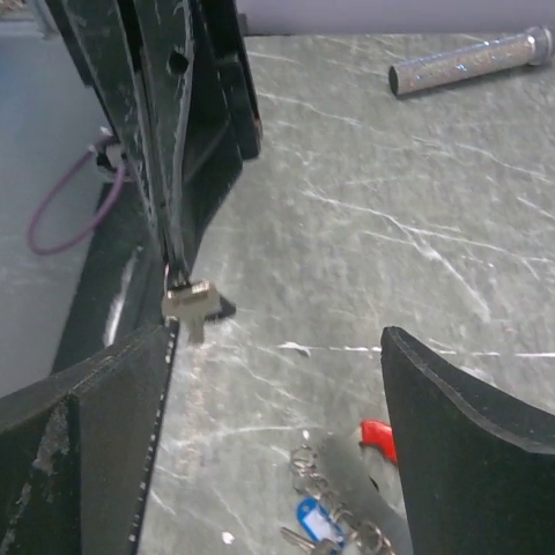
Along the tool axis, the blue tag at pixel column 319, row 526 sits beyond the tool tip by 2.6 centimeters.
Relative to my fingers, the blue tag at pixel column 319, row 526 is on my right.
